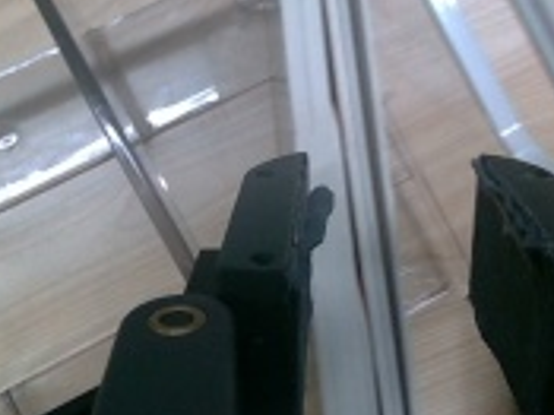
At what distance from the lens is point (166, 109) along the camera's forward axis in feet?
0.814

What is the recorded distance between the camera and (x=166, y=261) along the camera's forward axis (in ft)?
0.807

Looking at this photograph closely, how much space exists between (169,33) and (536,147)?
0.145 metres

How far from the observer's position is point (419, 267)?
0.254 meters

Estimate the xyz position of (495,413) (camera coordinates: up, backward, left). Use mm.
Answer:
(-78, -255, -83)

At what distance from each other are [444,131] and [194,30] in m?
0.100

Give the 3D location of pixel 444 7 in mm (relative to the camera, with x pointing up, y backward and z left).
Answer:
(76, -258, -64)

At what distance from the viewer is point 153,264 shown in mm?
246

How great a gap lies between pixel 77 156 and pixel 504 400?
180mm

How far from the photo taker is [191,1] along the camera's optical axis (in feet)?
0.821

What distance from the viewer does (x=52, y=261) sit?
0.798ft

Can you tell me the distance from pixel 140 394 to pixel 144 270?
18.4 cm

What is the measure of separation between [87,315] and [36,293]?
0.019 m

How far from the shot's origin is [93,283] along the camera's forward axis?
244 millimetres

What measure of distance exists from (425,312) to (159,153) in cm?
11.3

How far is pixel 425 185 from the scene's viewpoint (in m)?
0.255

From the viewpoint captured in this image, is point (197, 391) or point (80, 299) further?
point (80, 299)

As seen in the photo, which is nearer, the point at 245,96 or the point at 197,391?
the point at 197,391

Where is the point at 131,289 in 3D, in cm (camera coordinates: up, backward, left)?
(-2.9, -24.5, 5.0)

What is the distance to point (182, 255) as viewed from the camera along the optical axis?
0.808ft
